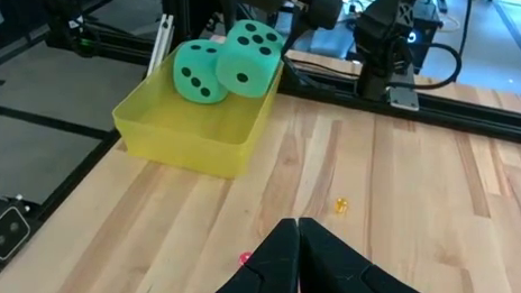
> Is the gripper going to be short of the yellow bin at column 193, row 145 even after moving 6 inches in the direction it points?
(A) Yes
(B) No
(A)
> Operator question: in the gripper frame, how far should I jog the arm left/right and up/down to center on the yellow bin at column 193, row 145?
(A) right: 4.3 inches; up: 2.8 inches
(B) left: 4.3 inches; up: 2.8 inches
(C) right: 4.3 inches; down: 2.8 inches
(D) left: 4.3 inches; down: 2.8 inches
(D)
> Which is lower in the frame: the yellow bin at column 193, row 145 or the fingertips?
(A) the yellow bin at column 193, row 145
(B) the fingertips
(B)
